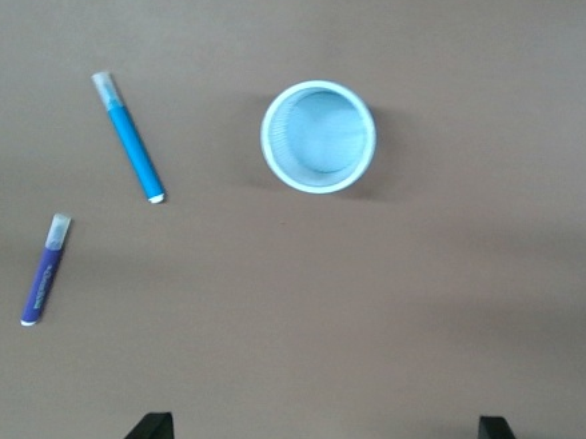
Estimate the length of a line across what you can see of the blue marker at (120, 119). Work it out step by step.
Real size ≈ 13.7 cm
Opposite edges: (98, 72), (160, 202)
Size in pixels = sqrt((160 - 98)^2 + (202 - 72)^2) = 144 px
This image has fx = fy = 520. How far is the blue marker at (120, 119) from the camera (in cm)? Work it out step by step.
Depth = focal length * real size / size in pixels = 520 * 13.7 / 144 = 49.5 cm
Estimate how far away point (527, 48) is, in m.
0.490
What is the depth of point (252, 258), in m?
0.545
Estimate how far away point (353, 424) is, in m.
0.594
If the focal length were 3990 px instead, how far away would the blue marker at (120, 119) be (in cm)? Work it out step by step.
Depth = focal length * real size / size in pixels = 3990 * 13.7 / 144 = 379.6 cm
